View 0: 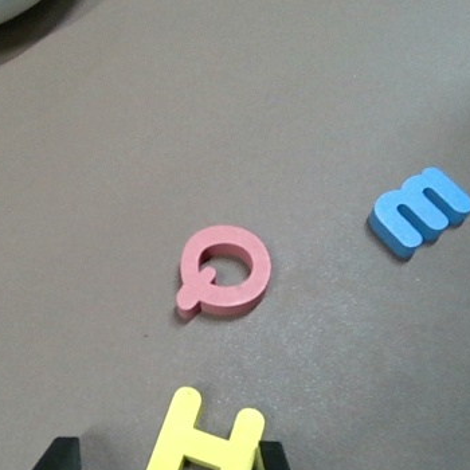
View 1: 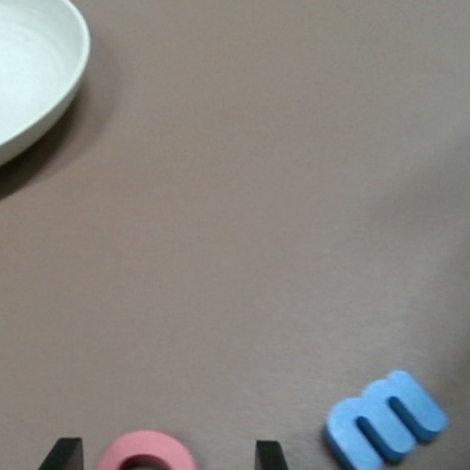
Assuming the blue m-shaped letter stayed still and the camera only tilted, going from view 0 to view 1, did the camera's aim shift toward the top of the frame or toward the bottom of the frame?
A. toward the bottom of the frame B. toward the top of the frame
B.
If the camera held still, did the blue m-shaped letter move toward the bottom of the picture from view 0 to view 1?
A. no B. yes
B.
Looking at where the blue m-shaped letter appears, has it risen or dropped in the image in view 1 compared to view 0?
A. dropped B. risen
A.
